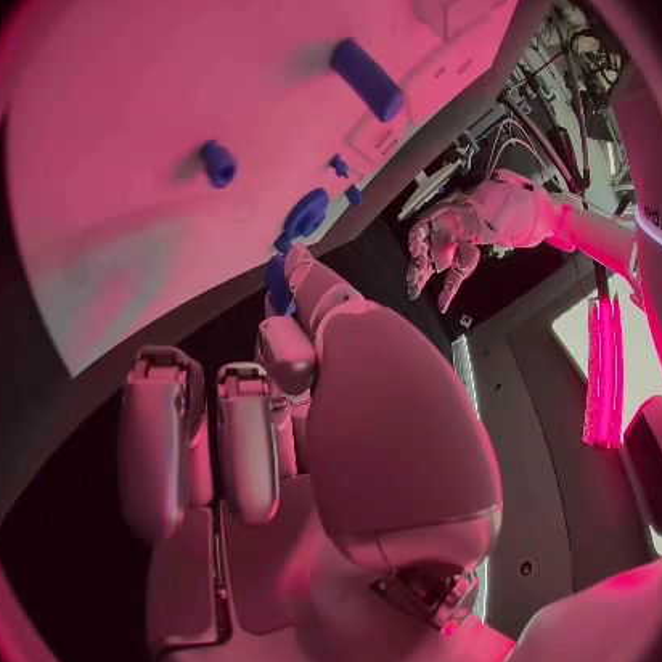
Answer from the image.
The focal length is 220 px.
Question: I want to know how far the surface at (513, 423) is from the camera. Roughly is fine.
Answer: Estimated at 1411 millimeters.

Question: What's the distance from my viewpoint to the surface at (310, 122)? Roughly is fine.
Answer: The depth is 120 millimeters.

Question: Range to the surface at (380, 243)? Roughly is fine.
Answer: That's 2169 millimeters.

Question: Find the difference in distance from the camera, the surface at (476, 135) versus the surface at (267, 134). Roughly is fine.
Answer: Something like 781 millimeters.

